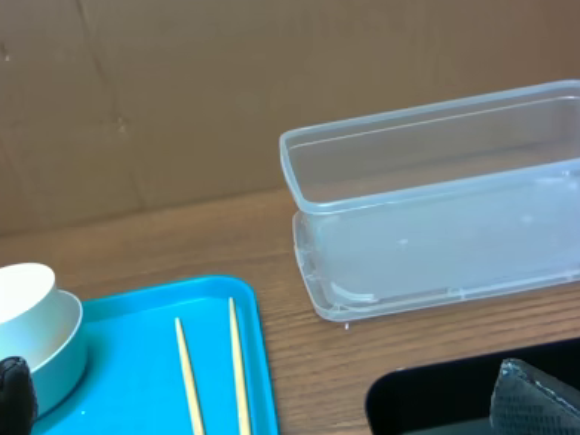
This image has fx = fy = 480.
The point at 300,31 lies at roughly 0.548 m from the camera.
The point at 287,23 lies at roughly 0.543 m from the camera.
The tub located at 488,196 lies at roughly 0.350 m from the camera.
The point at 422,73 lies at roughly 0.587 m from the camera.
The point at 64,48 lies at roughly 0.529 m from the camera.
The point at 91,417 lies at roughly 0.329 m from the camera.
